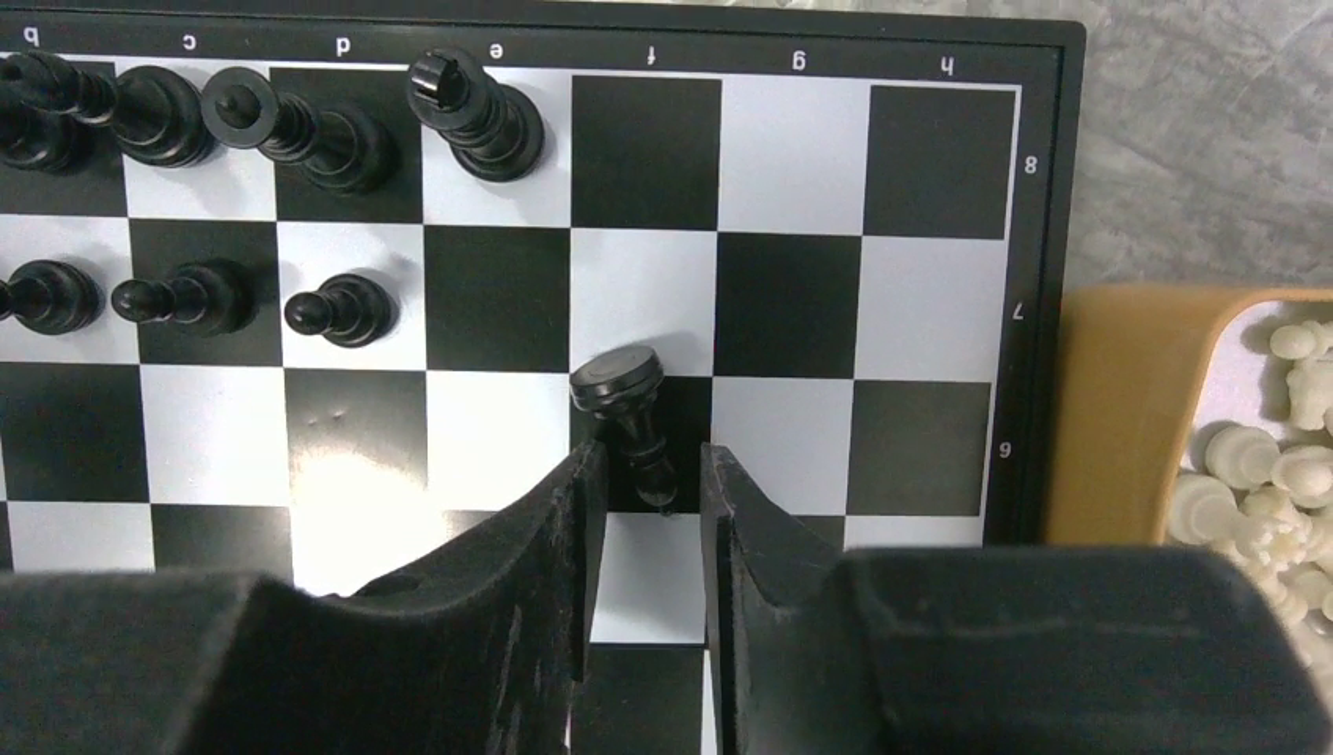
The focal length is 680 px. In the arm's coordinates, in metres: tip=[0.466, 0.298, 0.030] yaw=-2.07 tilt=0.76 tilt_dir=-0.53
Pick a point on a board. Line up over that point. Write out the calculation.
Board: pixel (785, 216)
Where the gripper would land: (652, 459)
Error right in the image ≈ 0.029 m
Error up in the image ≈ 0.053 m
Image right, in the arm's axes = (cos(yaw), sin(yaw)) = (cos(-2.07), sin(-2.07)) = (-0.479, -0.878)
Image up, in the arm's axes = (-sin(yaw), cos(yaw)) = (0.878, -0.479)
Move = error right · image right + error up · image up = 0.029 · (-0.479, -0.878) + 0.053 · (0.878, -0.479) = (0.033, -0.051) m
New position = tip + move = (0.466, 0.298) + (0.033, -0.051) = (0.499, 0.247) m
Length of the move = √(0.033² + (-0.051)²) = 0.061 m
Already lined up (within 0.02 m)? 0.061 ≥ 0.02, so no
